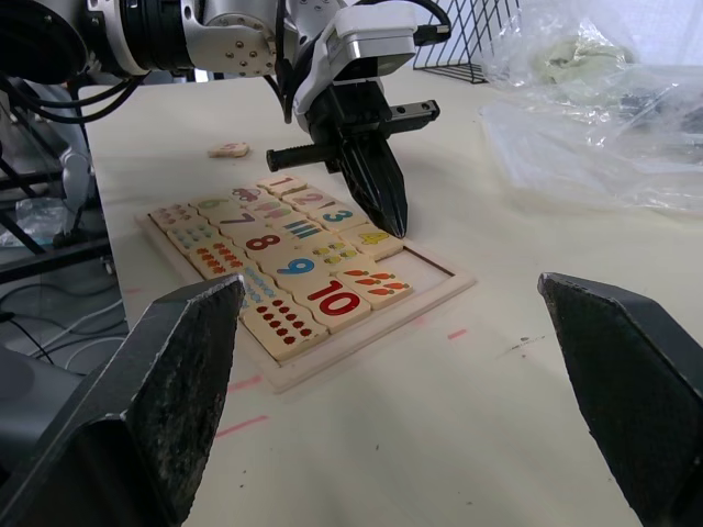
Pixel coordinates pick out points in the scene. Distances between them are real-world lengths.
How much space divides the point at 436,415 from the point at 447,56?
3.247 ft

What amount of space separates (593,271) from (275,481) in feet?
0.693

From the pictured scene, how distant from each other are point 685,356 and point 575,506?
99mm

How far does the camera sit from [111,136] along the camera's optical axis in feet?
1.557

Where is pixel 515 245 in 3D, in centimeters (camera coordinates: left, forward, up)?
(-10.7, 27.5, 0.9)

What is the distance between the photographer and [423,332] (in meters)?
0.205

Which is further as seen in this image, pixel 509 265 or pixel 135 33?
pixel 135 33

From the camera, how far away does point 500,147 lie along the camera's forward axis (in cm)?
40.7

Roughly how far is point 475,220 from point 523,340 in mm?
122

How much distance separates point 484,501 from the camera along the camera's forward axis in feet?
0.447

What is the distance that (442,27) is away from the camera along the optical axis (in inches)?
10.16

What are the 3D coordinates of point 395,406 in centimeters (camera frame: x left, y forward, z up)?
(-1.8, 16.9, -5.8)

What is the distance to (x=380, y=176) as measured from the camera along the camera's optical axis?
280mm

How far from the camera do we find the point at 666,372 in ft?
0.204

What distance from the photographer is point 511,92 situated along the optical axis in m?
0.667

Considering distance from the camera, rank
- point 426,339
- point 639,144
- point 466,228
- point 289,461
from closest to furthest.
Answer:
point 289,461 < point 426,339 < point 466,228 < point 639,144

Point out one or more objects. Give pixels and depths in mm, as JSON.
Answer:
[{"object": "table", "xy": [363, 439], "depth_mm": 156}]

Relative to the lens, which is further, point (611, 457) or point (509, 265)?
point (509, 265)
